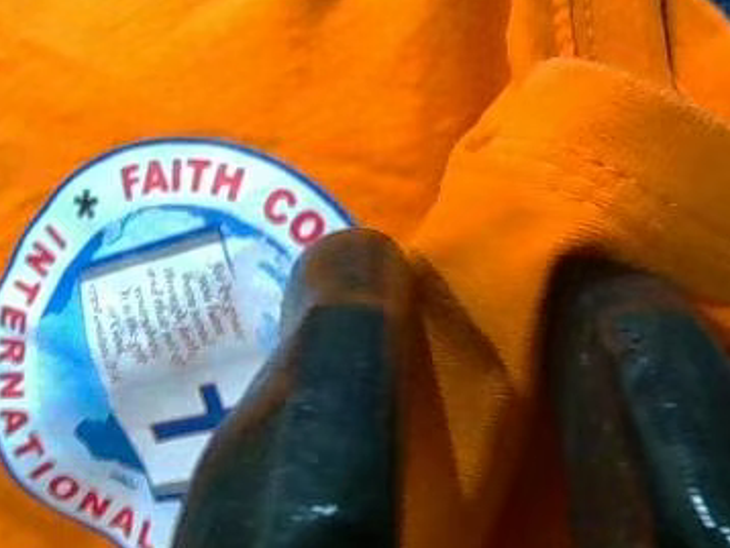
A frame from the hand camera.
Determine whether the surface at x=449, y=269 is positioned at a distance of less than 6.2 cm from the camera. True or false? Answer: false
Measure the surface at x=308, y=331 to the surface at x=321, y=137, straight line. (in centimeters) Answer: Around 6.4 cm.
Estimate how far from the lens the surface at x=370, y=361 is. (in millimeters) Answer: Close to 68 mm.
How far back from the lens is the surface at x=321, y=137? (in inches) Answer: About 5.1 in.
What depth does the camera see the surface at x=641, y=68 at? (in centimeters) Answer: I'd say 11.9 cm.
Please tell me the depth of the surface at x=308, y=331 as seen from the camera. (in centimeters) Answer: 7.1 cm.
